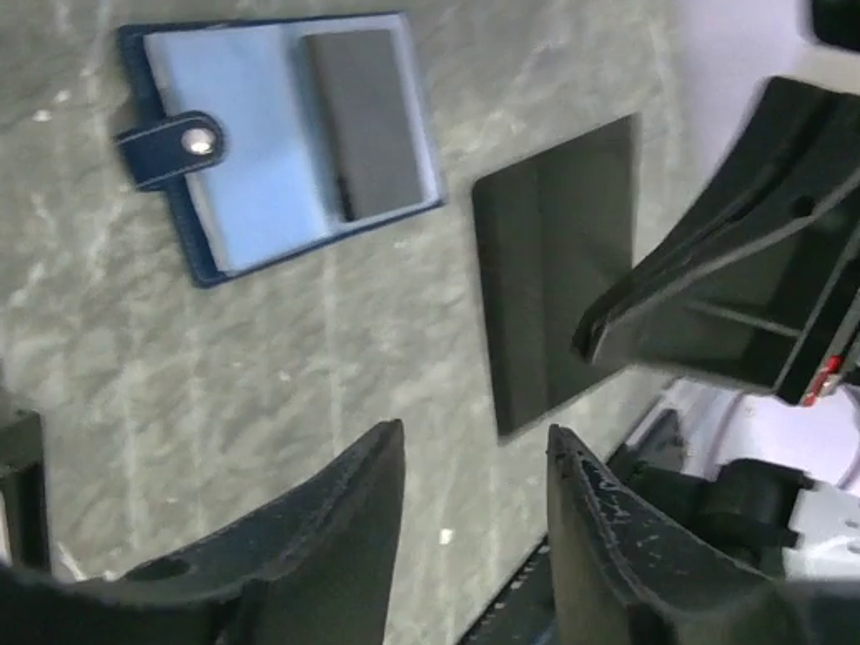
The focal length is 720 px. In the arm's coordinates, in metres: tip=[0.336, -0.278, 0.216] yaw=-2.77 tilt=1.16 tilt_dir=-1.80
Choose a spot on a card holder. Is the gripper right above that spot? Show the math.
Card holder: pixel (283, 150)
Going straight down, the gripper lands at: (75, 385)
Error right in the image ≈ 0.081 m
Error up in the image ≈ 0.103 m
Image right, in the arm's axes = (cos(yaw), sin(yaw)) = (cos(-2.77), sin(-2.77)) = (-0.932, -0.363)
Image up, in the arm's axes = (-sin(yaw), cos(yaw)) = (0.363, -0.932)
Move = error right × image right + error up × image up = 0.081 × (-0.932, -0.363) + 0.103 × (0.363, -0.932) = (-0.038, -0.125) m
Goal = tip + move = (0.336, -0.278) + (-0.038, -0.125) = (0.298, -0.403) m
Distance to move = √((-0.038)² + (-0.125)²) = 0.131 m
Lined up (within 0.02 m)? 0.131 ≥ 0.02, so no
